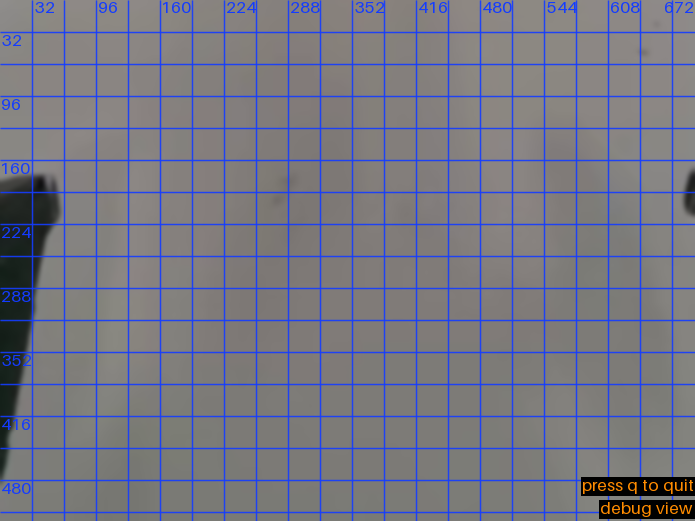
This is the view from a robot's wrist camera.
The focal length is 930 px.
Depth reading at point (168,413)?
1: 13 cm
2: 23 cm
1
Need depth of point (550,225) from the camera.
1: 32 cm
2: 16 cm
2
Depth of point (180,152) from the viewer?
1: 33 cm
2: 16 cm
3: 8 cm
2
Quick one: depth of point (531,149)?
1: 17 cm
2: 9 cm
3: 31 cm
1
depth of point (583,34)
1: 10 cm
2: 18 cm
2
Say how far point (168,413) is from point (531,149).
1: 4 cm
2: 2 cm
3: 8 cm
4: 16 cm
3
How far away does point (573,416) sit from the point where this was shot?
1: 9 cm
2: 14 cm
2
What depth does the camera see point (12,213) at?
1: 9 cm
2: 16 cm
1
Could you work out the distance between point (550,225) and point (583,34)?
5 cm.
